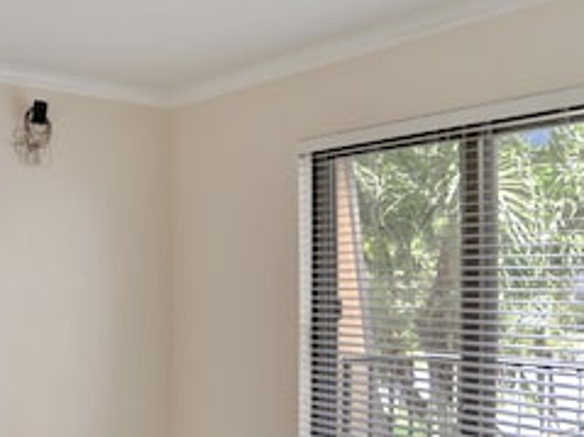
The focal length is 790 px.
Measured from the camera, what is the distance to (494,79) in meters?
3.47

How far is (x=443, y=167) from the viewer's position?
12.0 ft

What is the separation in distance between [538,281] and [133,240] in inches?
91.2

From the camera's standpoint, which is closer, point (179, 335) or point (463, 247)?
point (463, 247)

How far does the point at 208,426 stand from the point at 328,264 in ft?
4.11

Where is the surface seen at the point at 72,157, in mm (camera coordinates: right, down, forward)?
(-1253, -352, 4402)

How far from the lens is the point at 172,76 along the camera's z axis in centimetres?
453

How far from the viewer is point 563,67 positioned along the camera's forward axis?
129 inches

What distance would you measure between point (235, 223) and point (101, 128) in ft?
3.18

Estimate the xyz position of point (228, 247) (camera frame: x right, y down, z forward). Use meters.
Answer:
(-0.37, 0.17, 4.51)

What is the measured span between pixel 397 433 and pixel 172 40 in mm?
2112

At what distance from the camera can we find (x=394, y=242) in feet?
12.5

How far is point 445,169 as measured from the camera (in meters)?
3.66

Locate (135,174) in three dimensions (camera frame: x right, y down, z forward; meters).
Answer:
(-0.94, -0.26, 4.70)

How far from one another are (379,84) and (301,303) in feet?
3.73

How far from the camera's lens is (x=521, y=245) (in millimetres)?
3377

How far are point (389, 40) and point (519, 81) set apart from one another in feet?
2.15

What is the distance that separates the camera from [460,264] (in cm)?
354

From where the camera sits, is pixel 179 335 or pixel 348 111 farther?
pixel 179 335

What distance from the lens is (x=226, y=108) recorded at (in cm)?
459
